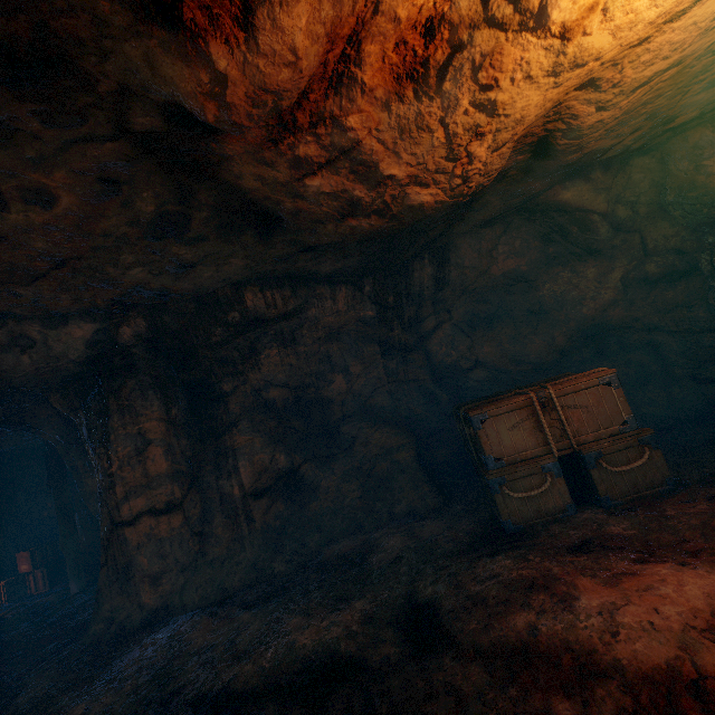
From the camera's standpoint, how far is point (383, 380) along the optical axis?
928 cm

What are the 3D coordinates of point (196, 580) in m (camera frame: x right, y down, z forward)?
(-2.62, 3.62, 5.81)

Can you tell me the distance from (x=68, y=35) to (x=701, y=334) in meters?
9.86

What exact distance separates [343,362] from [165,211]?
551 centimetres

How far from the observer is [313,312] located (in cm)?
780

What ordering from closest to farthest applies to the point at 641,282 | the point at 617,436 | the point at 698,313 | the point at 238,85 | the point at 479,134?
the point at 238,85 → the point at 479,134 → the point at 617,436 → the point at 698,313 → the point at 641,282

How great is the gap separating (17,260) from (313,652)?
5.65 m

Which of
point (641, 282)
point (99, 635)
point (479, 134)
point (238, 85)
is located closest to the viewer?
point (238, 85)

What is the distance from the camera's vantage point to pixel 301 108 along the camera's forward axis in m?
3.30

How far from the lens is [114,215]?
163 inches

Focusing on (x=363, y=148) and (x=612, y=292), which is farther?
(x=612, y=292)

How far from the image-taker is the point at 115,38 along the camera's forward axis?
2.25m

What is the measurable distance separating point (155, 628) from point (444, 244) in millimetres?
8769

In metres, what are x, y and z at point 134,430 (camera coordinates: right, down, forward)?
(-3.83, 1.26, 6.15)

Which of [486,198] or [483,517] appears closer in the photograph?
[483,517]

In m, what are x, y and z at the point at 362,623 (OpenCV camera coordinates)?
(0.05, 2.87, 3.85)

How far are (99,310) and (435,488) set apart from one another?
682cm

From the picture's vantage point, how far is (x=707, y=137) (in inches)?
223

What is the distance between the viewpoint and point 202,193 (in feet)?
13.8

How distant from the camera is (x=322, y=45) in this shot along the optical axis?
259 centimetres

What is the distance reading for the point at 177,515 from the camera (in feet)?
19.7

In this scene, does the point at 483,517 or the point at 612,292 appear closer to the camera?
the point at 483,517

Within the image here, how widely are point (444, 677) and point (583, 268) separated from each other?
7923 mm
